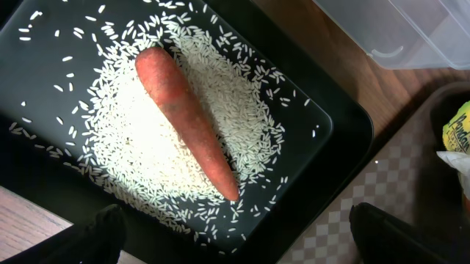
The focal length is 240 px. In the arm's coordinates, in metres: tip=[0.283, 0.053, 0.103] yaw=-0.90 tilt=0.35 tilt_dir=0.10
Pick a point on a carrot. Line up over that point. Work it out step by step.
Carrot: pixel (162, 78)
Where the gripper would land: (213, 158)
Gap right in the image ≈ -0.034 m
Gap up in the image ≈ 0.059 m
Image right, in the arm's axes = (cos(yaw), sin(yaw)) = (cos(-0.90), sin(-0.90)) = (0.622, -0.783)
Image up, in the arm's axes = (-sin(yaw), cos(yaw)) = (0.783, 0.622)
Move = gap right × image right + gap up × image up = -0.034 × (0.622, -0.783) + 0.059 × (0.783, 0.622) = (0.025, 0.063) m
Goal = tip + move = (0.283, 0.053) + (0.025, 0.063) = (0.308, 0.116) m
Length of the move = √(0.025² + 0.063²) = 0.068 m
Lined up already (within 0.02 m)? 0.068 ≥ 0.02, so no
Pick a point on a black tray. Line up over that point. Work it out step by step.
Black tray: pixel (37, 178)
Where the gripper would land: (213, 158)
Gap right in the image ≈ -0.121 m
Gap up in the image ≈ -0.010 m
Image right, in the arm's axes = (cos(yaw), sin(yaw)) = (cos(-0.90), sin(-0.90)) = (0.622, -0.783)
Image up, in the arm's axes = (-sin(yaw), cos(yaw)) = (0.783, 0.622)
Move = gap right × image right + gap up × image up = -0.121 × (0.622, -0.783) + (-0.010) × (0.783, 0.622) = (-0.083, 0.089) m
Goal = tip + move = (0.283, 0.053) + (-0.083, 0.089) = (0.200, 0.142) m
Length of the move = √((-0.083)² + 0.089²) = 0.122 m
Lined up already (within 0.02 m)? 0.122 ≥ 0.02, so no
